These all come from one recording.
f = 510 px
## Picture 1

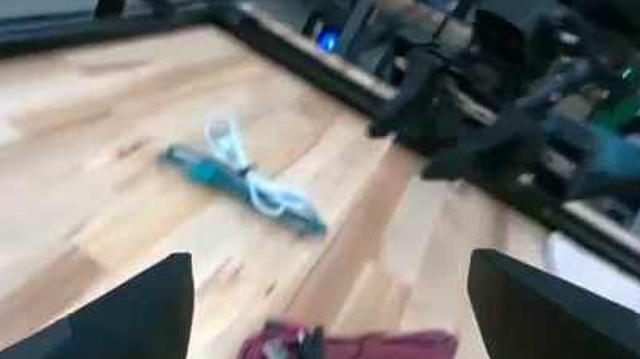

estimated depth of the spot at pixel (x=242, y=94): 61 cm.
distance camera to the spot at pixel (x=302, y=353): 29 cm.
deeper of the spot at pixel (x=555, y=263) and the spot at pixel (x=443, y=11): The spot at pixel (x=443, y=11).
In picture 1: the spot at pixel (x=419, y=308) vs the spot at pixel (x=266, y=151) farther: The spot at pixel (x=266, y=151).
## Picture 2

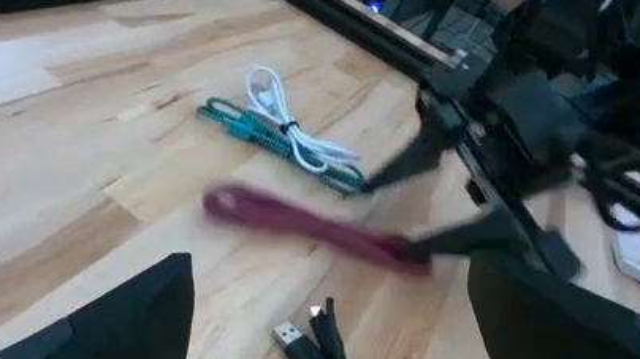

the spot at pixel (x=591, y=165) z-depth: 35 cm.
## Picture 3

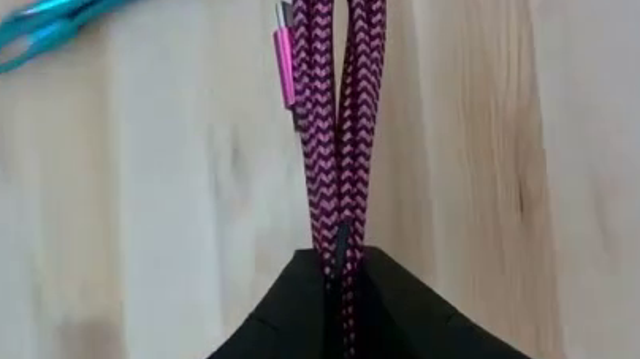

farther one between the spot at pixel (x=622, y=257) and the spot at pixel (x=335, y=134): The spot at pixel (x=622, y=257).
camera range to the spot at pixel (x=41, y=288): 22 cm.
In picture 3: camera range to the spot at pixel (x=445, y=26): 21 cm.
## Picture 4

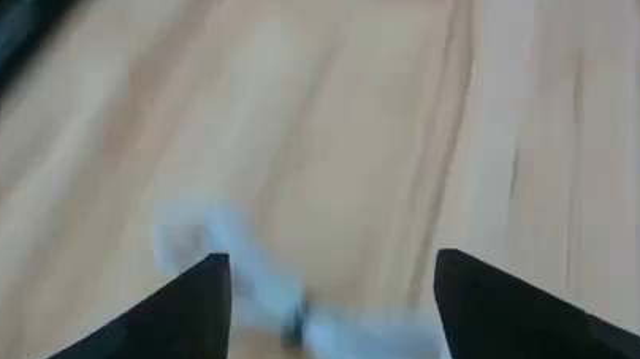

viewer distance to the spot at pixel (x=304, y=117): 24 cm.
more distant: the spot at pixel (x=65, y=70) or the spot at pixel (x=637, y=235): The spot at pixel (x=65, y=70).
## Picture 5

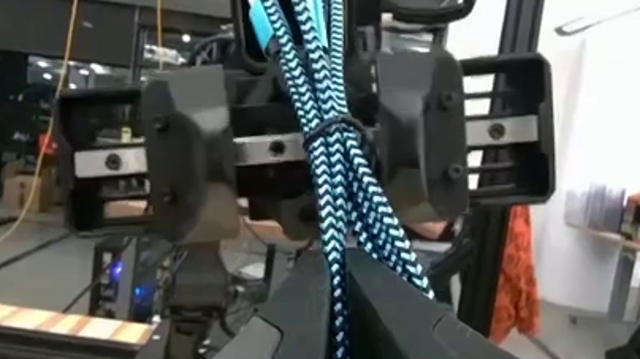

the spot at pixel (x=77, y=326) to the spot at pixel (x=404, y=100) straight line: 75 cm.
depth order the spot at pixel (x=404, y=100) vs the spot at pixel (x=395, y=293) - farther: The spot at pixel (x=404, y=100).
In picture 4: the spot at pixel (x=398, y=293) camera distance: 19 cm.
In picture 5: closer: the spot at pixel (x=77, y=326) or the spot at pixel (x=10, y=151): The spot at pixel (x=77, y=326).
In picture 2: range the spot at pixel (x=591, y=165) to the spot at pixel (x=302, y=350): 23 cm.
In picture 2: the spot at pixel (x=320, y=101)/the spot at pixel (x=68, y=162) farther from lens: The spot at pixel (x=320, y=101).
